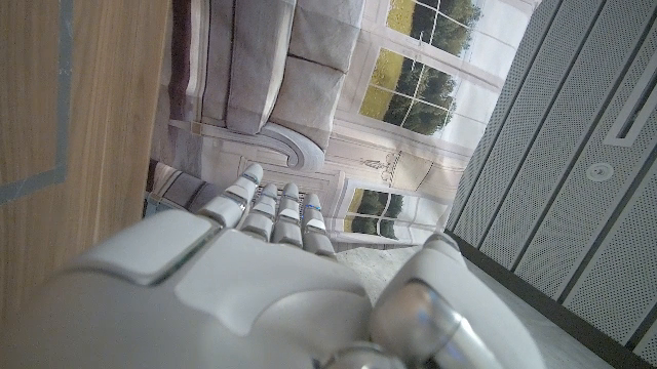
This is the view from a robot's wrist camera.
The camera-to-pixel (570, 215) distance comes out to one hundred five centimetres.
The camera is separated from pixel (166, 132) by fifty-five centimetres.
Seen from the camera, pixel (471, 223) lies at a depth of one hundred forty-six centimetres.
